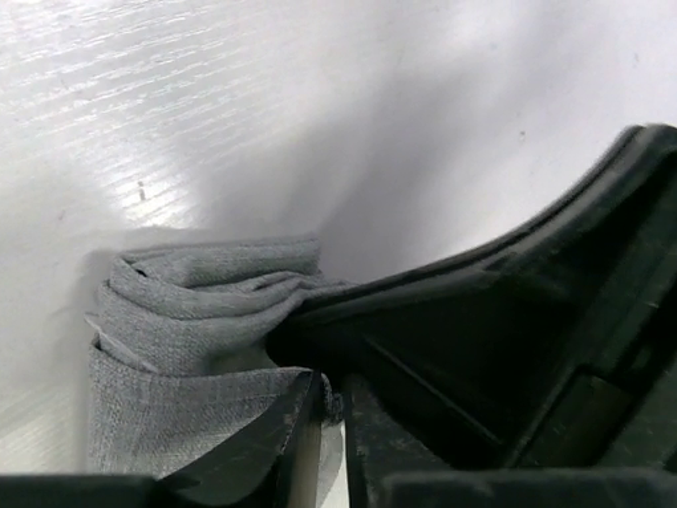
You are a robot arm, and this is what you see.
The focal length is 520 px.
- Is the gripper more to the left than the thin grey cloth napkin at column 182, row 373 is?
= Nope.
